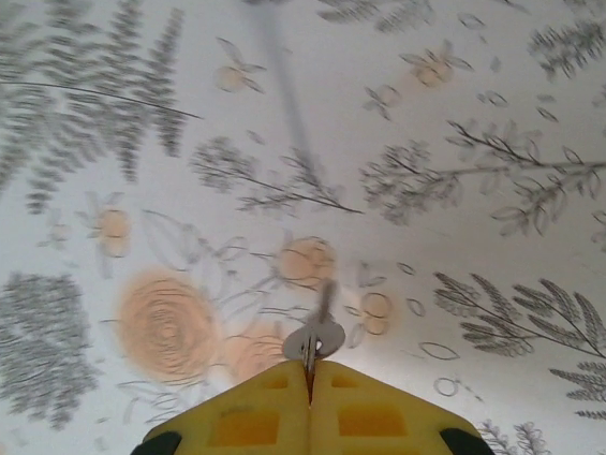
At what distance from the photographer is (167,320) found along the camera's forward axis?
15.0 centimetres

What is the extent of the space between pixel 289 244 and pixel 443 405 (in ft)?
0.226

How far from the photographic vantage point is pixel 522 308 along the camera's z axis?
0.121 m

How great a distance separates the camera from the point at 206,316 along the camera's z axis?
0.146 metres

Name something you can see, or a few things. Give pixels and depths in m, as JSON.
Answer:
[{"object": "small silvery key", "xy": [315, 327], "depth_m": 0.136}]

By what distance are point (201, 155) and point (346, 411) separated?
0.100 metres

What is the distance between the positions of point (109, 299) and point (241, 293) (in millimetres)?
53

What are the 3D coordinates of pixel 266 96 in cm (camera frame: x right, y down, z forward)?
(-1.2, -4.3, 13.5)

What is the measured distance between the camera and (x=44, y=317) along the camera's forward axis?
163mm

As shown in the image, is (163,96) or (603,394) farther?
(163,96)

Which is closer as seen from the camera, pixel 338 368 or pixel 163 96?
pixel 338 368

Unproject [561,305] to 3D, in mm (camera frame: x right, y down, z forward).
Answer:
(74, 22, 118)

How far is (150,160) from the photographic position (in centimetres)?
14.7

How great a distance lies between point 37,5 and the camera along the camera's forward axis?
0.155 meters

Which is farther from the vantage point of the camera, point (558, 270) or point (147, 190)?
point (147, 190)

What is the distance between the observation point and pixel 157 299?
0.493 feet

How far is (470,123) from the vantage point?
0.396ft

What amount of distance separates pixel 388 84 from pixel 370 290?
63mm
